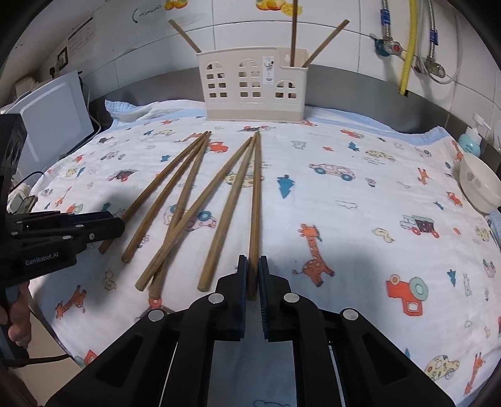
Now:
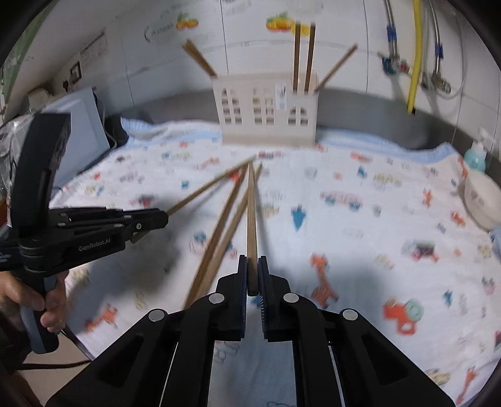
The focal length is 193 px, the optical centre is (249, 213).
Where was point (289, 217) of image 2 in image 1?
[275, 186]
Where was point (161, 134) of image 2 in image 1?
[146, 114]
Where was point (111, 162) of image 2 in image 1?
[93, 144]
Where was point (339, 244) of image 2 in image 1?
[331, 214]
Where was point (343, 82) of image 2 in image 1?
[333, 61]
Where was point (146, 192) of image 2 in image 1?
[125, 169]
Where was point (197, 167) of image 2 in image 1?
[179, 142]
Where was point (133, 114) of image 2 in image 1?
[117, 96]
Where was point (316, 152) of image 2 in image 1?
[304, 127]
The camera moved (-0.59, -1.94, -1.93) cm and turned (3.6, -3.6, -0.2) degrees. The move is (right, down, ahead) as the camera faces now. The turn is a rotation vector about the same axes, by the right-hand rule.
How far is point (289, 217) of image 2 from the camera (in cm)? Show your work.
Match in image 1: (275, 186)
Lens distortion: small
Corrected for the turn = (275, 186) rotated by (-3.6, 3.6, 0.2) degrees = (287, 198)
Shift in y = 198 − 217 = -19 px
Pixels from centre = 198 − 213 = -15 px
Depth = (focal length × move down − pixels from centre × move ahead) / shift = (193 × (-1.94) − (-15) × (-1.93)) / (-19) = (-374.42 − 28.95) / (-19) = -403.37 / (-19) = 21.2 cm
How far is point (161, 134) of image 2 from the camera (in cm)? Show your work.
Match in image 1: (146, 114)
Lens distortion: too large to triangulate
Estimated depth ≈ 46.4 cm
